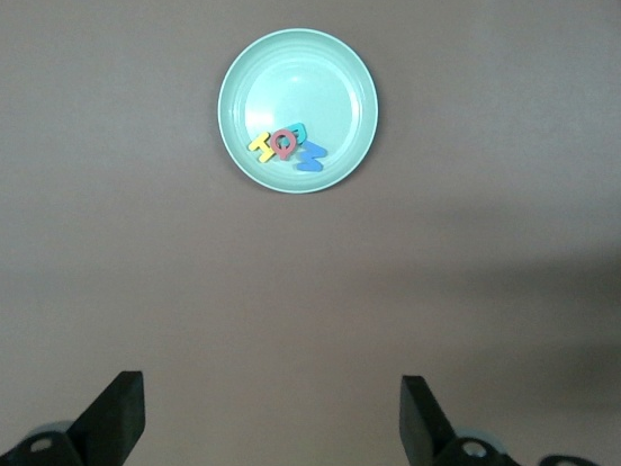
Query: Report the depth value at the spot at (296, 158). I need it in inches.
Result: approx. 22.5in
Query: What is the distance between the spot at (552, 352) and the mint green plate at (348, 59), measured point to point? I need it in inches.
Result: approx. 19.3in
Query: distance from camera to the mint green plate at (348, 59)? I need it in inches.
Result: approx. 21.1in
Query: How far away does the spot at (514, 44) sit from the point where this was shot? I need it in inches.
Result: approx. 21.6in
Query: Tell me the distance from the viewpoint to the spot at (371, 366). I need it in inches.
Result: approx. 24.5in
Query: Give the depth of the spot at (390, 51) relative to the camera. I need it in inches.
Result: approx. 21.7in
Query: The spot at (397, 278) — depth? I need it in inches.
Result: approx. 23.7in
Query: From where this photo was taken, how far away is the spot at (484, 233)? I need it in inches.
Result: approx. 23.2in
